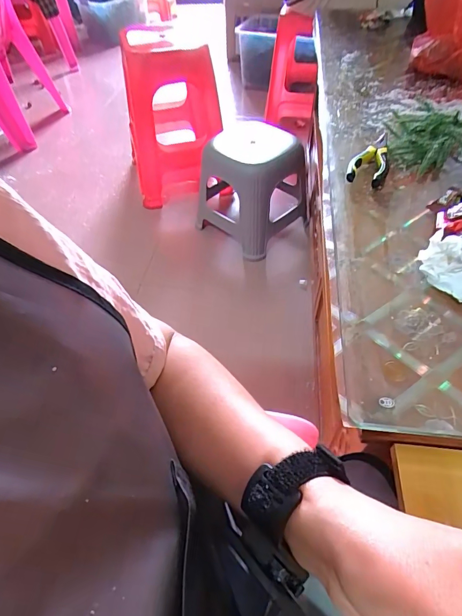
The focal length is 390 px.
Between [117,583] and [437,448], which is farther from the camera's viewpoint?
[437,448]

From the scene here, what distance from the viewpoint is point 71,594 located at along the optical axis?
15.4 cm

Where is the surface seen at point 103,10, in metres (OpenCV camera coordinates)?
(-0.750, -1.744, 2.266)

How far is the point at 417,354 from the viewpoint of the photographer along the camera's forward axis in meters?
0.385

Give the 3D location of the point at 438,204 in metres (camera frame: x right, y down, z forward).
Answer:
(0.278, -0.139, 0.518)

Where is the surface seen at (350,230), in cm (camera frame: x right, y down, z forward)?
(15.6, -10.1, 50.2)

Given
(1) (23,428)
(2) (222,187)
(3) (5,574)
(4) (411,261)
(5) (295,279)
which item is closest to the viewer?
(3) (5,574)

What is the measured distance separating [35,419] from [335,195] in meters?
0.497

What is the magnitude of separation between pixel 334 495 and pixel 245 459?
0.064 metres

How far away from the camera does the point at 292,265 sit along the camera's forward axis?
1.185 m

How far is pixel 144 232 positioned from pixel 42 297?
4.403 feet

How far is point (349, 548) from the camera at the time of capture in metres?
0.186

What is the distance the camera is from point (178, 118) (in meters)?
1.433

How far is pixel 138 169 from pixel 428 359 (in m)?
1.240

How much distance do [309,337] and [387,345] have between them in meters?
0.831

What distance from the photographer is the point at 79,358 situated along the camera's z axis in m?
0.192

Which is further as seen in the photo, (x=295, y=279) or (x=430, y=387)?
(x=295, y=279)

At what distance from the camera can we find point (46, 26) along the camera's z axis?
2.163m

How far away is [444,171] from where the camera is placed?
1.959ft

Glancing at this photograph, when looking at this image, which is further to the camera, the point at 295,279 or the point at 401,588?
the point at 295,279

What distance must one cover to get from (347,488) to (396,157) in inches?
21.63

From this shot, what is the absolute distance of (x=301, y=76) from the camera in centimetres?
177.7

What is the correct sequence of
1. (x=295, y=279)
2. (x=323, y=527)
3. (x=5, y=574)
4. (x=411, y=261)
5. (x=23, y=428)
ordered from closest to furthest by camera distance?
(x=5, y=574) < (x=23, y=428) < (x=323, y=527) < (x=411, y=261) < (x=295, y=279)
